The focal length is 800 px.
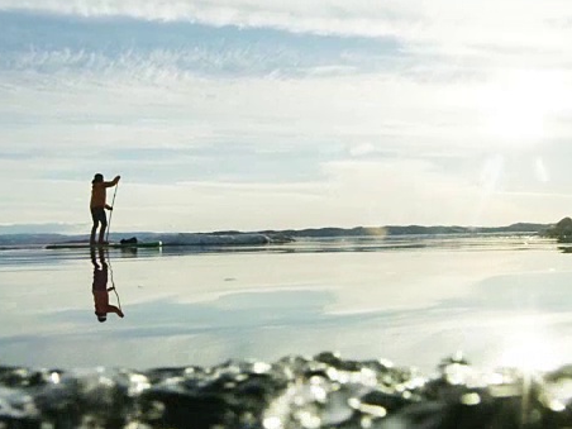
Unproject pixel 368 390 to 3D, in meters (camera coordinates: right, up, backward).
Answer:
(0.33, -0.71, -3.20)

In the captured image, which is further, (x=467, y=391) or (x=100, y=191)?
(x=100, y=191)

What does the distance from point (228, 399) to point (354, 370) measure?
2.48 ft

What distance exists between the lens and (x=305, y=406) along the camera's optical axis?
3.00m

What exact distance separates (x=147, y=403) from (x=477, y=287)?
606 centimetres

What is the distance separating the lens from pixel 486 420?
8.12ft

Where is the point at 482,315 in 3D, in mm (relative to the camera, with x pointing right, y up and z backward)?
(1503, -774, -6130)

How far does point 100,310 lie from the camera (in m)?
6.73

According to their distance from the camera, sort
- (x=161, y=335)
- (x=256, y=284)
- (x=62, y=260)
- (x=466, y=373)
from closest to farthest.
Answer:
(x=466, y=373), (x=161, y=335), (x=256, y=284), (x=62, y=260)

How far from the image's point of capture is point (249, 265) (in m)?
13.3

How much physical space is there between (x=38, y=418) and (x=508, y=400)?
163 centimetres

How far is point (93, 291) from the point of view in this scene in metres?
8.39

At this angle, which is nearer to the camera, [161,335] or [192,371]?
[192,371]

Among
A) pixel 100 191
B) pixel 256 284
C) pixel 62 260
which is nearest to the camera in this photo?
pixel 256 284

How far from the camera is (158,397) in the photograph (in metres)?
3.15

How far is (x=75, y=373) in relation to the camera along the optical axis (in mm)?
3430

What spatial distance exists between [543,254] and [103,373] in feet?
45.7

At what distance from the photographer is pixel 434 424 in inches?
96.1

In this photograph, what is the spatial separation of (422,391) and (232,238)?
97.2 ft

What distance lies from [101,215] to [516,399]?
17643 millimetres

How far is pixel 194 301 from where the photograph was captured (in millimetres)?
7395

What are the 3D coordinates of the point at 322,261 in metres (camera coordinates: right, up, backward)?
(0.65, -0.85, -14.43)

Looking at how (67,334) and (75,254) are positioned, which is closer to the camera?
(67,334)
